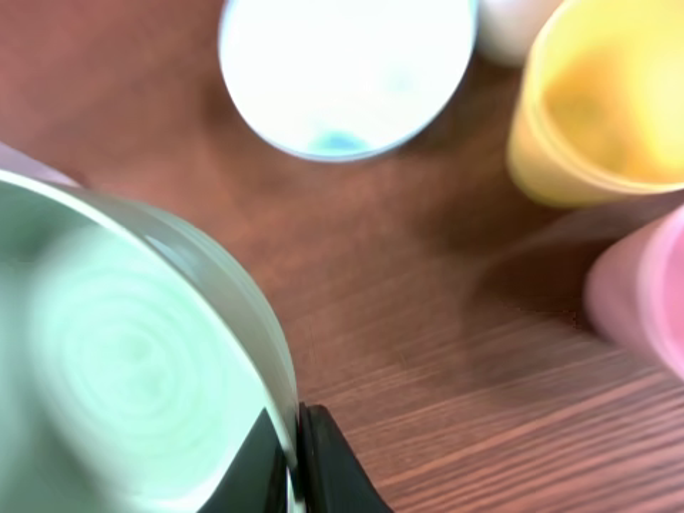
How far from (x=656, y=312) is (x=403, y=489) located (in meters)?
0.15

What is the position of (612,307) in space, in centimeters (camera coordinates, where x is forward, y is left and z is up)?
(19.6, -10.9, -2.0)

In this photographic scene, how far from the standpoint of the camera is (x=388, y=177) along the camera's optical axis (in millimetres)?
255

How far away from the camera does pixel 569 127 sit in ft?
0.79

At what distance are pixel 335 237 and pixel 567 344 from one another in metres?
0.13

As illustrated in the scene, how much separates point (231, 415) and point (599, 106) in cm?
22.8

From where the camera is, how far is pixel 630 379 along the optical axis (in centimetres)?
23.2

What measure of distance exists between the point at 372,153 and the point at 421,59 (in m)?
0.06

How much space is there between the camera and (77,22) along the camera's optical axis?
291mm

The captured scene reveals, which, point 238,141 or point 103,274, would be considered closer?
point 103,274

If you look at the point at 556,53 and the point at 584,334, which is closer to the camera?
the point at 556,53

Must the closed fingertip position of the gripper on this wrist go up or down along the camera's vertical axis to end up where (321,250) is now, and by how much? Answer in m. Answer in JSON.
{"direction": "up", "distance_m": 0.038}

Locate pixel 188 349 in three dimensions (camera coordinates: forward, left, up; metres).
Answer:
(0.119, 0.040, -0.025)

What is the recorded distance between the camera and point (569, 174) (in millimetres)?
173

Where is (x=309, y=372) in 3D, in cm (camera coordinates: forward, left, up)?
(25.3, 1.8, -6.3)

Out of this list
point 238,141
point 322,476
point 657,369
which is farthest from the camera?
point 238,141

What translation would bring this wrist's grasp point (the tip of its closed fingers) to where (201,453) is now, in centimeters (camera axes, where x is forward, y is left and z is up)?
(3.0, 3.1, -2.0)

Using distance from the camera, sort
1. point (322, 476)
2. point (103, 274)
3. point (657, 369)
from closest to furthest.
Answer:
point (322, 476), point (103, 274), point (657, 369)

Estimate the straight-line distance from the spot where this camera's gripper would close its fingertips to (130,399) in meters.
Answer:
0.06

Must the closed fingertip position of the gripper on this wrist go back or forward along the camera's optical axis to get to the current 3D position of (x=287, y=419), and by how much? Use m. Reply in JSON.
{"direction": "back", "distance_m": 0.017}

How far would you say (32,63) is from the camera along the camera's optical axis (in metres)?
0.29

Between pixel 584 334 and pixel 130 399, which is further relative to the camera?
pixel 584 334

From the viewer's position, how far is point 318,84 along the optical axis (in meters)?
0.26

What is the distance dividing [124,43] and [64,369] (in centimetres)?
24.3

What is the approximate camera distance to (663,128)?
0.692 ft

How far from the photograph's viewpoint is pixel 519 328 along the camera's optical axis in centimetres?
24.0

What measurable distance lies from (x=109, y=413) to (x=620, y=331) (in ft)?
0.64
